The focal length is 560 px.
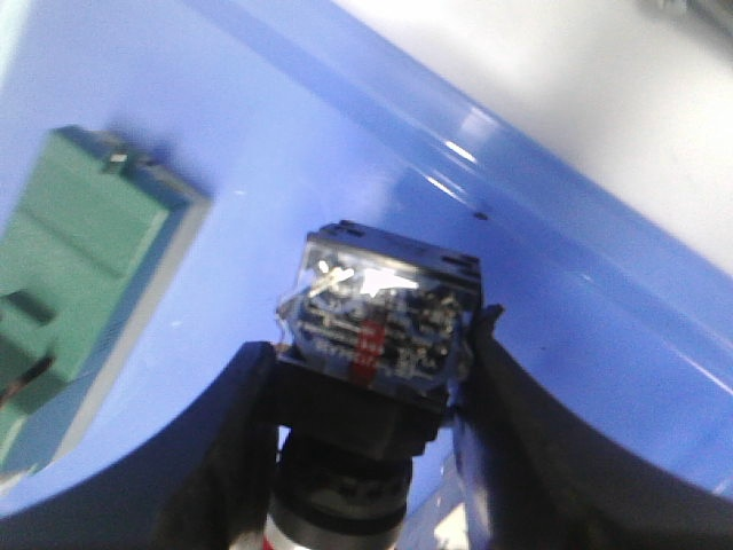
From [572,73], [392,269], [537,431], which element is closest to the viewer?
[537,431]

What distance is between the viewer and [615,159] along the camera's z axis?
0.169 metres

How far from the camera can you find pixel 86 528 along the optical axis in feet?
0.189

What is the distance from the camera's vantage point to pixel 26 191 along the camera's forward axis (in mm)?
175

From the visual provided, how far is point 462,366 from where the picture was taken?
0.107 metres

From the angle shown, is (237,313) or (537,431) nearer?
(537,431)

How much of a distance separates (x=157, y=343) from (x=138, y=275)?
0.043m

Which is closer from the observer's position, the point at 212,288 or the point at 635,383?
the point at 635,383

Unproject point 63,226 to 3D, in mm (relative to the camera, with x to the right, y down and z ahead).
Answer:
(-94, -7, 174)

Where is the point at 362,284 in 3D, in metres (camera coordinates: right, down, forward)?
(-0.001, 0.007, 0.109)

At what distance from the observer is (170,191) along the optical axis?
0.176m

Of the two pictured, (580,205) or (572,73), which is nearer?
(580,205)

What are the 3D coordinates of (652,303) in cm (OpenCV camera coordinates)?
(7.6, 1.4, 15.0)

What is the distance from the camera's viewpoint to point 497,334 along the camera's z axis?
0.598 feet

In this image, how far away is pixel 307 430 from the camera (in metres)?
0.108

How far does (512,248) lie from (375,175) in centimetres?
4.9

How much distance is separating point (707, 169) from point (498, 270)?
6.6 cm

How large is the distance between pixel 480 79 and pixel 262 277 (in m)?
0.097

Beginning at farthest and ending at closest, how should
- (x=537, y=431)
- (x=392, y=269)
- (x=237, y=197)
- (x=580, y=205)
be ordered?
1. (x=237, y=197)
2. (x=580, y=205)
3. (x=392, y=269)
4. (x=537, y=431)

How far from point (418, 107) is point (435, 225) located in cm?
4.5

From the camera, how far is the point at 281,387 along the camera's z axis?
0.110 meters

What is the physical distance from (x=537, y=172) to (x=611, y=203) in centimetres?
2.0

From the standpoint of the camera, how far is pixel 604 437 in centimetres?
8.0
